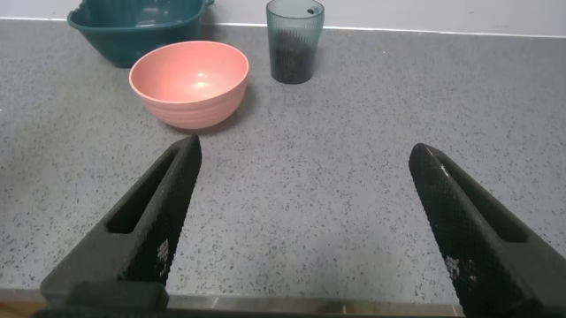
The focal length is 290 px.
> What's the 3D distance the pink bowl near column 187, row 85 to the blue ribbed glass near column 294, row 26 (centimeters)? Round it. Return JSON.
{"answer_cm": 18}
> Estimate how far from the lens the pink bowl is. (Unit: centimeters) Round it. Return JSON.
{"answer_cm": 43}
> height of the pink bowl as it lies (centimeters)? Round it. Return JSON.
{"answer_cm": 7}
